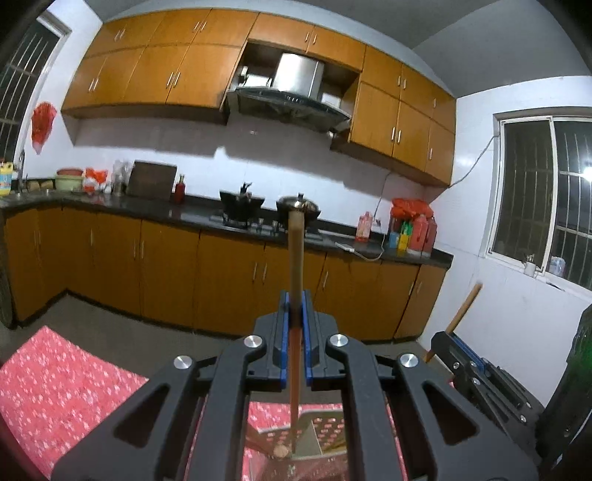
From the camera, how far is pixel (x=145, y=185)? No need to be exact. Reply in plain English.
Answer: Along the camera's viewing axis, pixel (x=145, y=185) is 5 feet out.
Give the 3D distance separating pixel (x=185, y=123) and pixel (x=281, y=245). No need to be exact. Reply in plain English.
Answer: The direct distance between pixel (x=185, y=123) and pixel (x=281, y=245) works out to 4 feet.
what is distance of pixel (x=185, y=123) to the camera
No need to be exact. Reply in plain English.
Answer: The camera sees pixel (x=185, y=123) at a depth of 5 feet.
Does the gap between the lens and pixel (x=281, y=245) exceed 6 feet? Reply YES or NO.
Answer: NO.
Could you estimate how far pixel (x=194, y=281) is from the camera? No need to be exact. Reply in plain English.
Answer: Pixel (x=194, y=281) is at a depth of 4 feet.
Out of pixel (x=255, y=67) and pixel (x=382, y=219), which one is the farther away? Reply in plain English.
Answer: When pixel (x=255, y=67) and pixel (x=382, y=219) are compared by camera distance, the farther is pixel (x=382, y=219).
